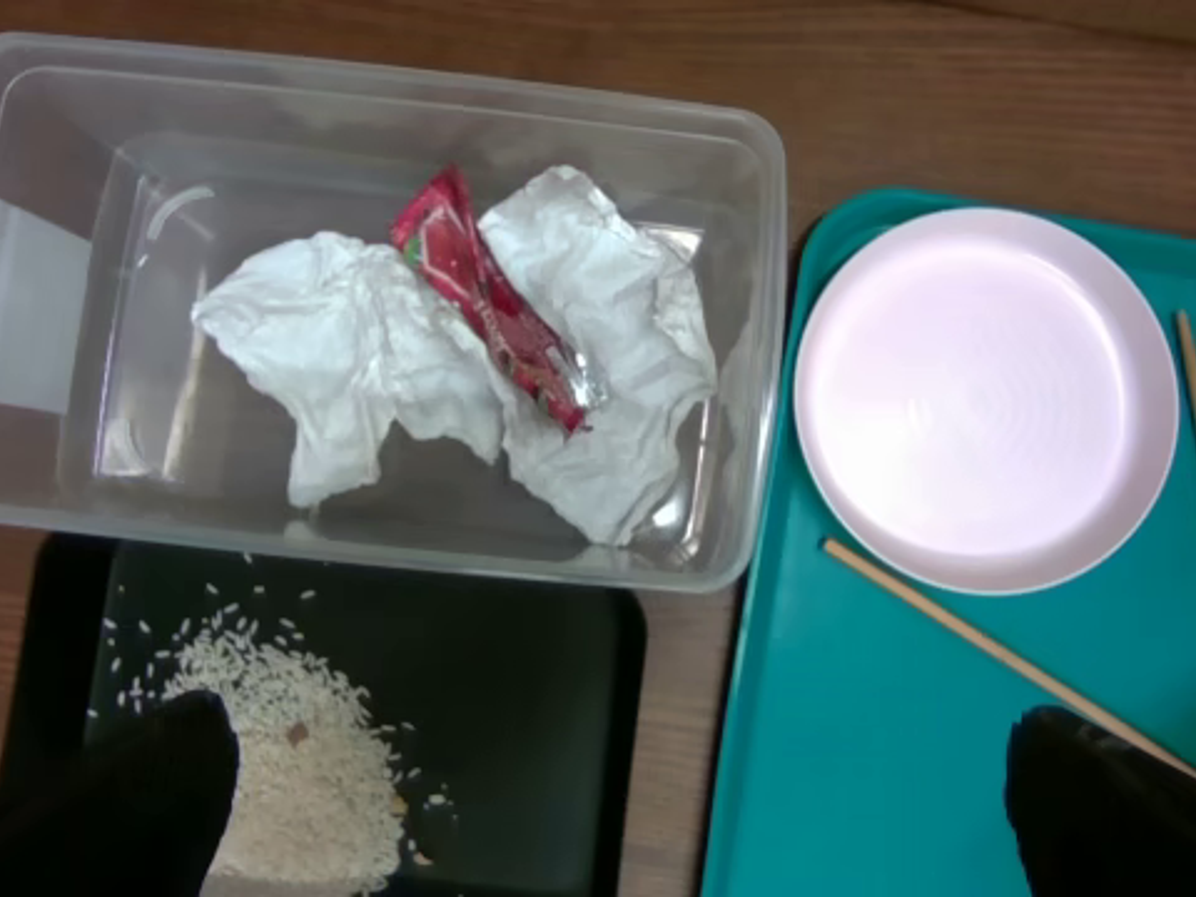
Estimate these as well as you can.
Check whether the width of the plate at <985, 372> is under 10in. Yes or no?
yes
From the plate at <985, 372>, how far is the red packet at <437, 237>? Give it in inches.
10.9in
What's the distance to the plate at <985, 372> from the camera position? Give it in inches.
16.1in
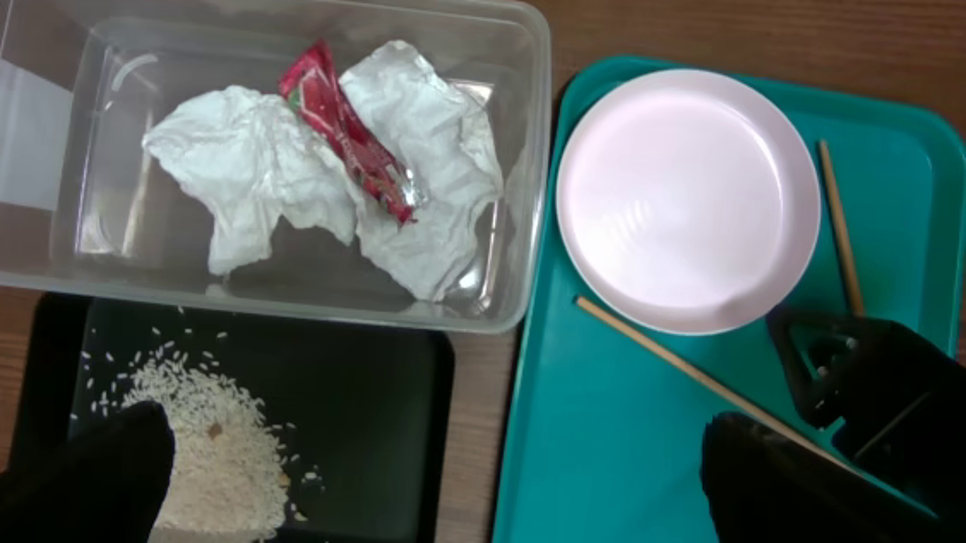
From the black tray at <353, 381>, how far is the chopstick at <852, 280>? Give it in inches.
14.5in
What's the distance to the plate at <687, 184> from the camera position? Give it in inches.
16.1in
